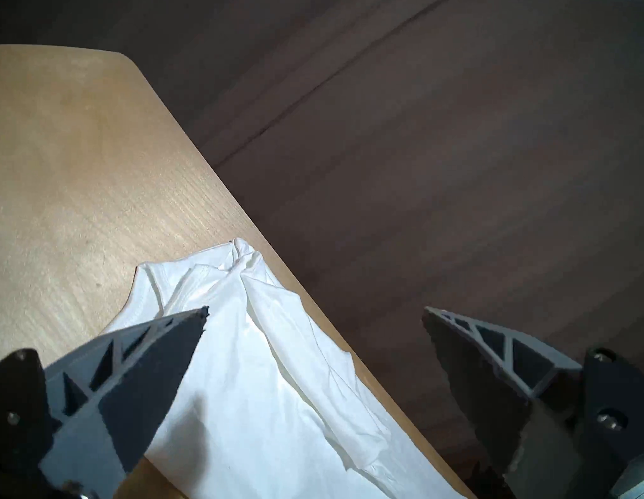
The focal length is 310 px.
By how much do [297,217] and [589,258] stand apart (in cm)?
89.4

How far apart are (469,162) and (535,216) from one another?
24.9 centimetres

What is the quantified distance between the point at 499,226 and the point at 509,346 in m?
0.878

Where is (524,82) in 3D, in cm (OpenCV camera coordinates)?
(50.9, -41.1, 67.4)

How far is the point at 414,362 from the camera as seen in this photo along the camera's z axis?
1058 mm

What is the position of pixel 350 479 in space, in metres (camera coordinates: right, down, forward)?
(0.027, 0.221, 0.278)

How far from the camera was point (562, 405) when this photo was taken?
0.060 metres

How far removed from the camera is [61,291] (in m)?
0.151

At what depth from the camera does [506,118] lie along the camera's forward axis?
715 millimetres

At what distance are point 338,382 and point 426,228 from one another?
2.070ft

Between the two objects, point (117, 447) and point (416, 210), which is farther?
point (416, 210)

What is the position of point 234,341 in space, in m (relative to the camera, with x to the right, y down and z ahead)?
(-0.070, 0.074, 0.244)

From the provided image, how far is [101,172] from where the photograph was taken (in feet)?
0.688

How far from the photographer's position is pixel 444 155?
77.7cm

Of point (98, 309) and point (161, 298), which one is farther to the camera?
point (161, 298)

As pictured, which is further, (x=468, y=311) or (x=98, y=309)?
(x=468, y=311)

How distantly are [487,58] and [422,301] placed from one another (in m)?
0.698

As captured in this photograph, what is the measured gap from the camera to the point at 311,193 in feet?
2.868

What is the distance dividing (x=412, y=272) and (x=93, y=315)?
0.862 m

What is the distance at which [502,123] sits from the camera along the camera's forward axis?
722mm

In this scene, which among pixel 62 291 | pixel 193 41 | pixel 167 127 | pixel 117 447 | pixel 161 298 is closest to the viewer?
pixel 117 447

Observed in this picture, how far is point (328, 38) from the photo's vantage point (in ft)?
2.324

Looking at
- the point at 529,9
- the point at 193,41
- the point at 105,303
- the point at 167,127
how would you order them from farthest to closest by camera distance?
the point at 193,41 → the point at 529,9 → the point at 167,127 → the point at 105,303
